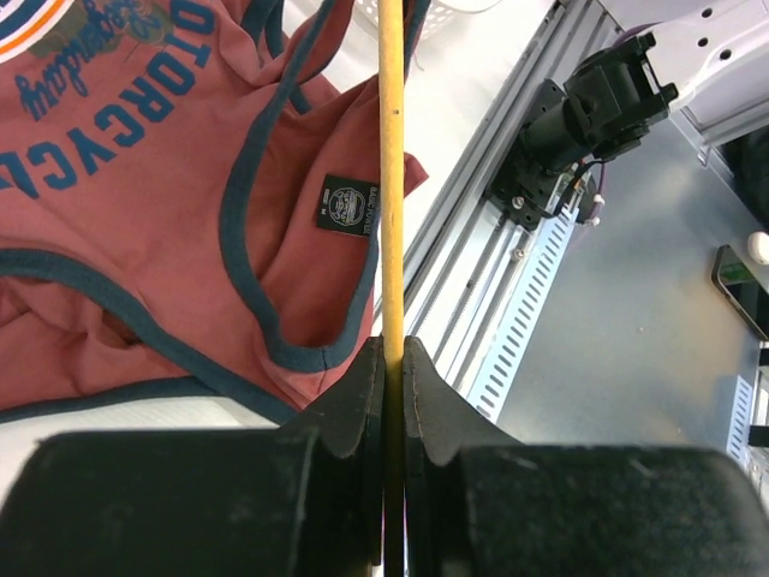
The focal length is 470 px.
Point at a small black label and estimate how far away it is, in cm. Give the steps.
Position in the image: (349, 201)
Endpoints: (342, 232), (353, 179)
Size in the image = √((353 - 342)² + (232 - 179)²) = 54 px
Physical size ≈ 3.9 cm
Distance = focal length · physical size / size in the image = 470 · 3.9 / 54 = 33.9 cm
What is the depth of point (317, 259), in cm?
33.9
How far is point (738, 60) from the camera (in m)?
0.36
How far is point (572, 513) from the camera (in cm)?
3.0
